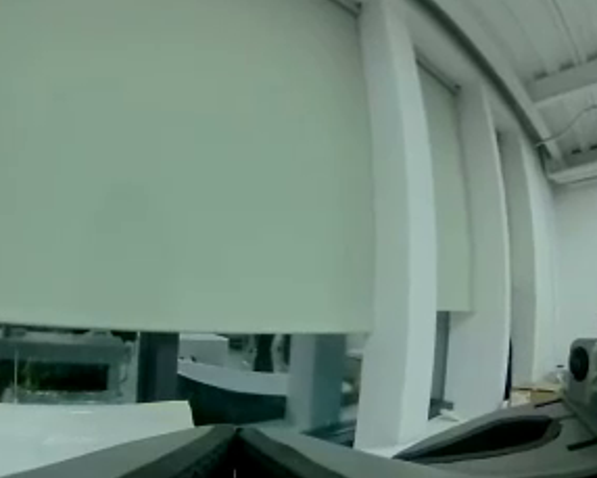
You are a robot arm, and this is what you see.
Query: Find the distance between the surface at (92, 40) and the camera.
Result: 69.1 cm
Query: Find the distance between the surface at (449, 366) and the camera.
Result: 188.6 cm
Query: Find the distance between the surface at (255, 245) and the camera.
Result: 92.9 cm
Query: Find the distance between the surface at (374, 408) and the camera.
Result: 111.0 cm
Query: Find the distance between the surface at (69, 142) and the camera.
Result: 63.3 cm
Query: Find the distance between the surface at (34, 228) and the camera.
Result: 55.9 cm
